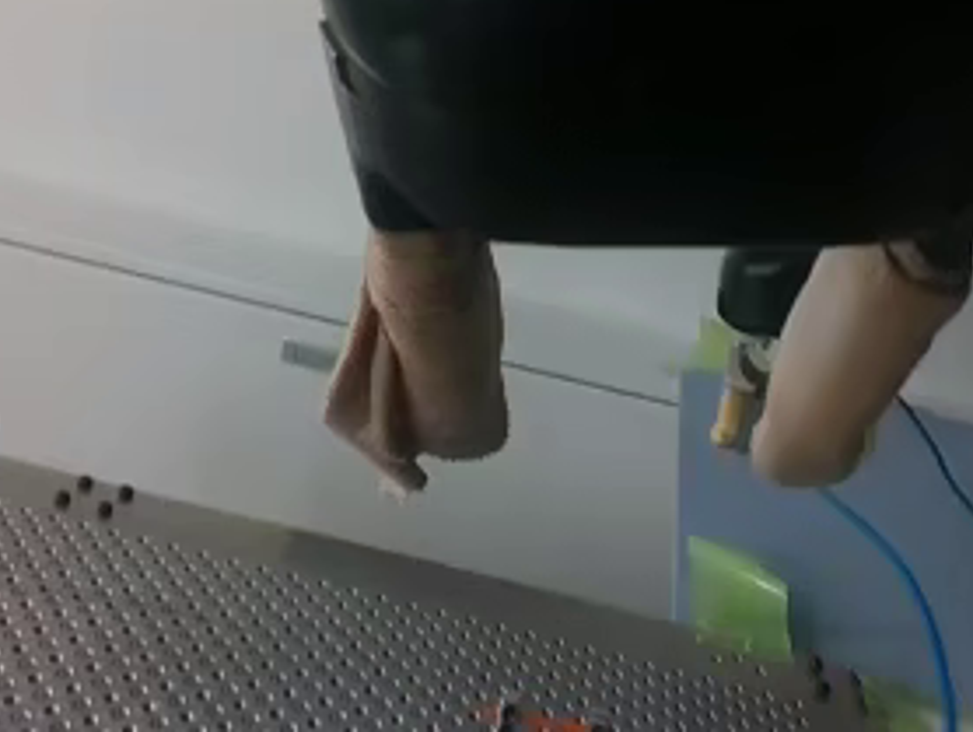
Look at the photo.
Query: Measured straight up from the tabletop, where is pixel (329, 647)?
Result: 0 millimeters
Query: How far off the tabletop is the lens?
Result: 397 millimeters
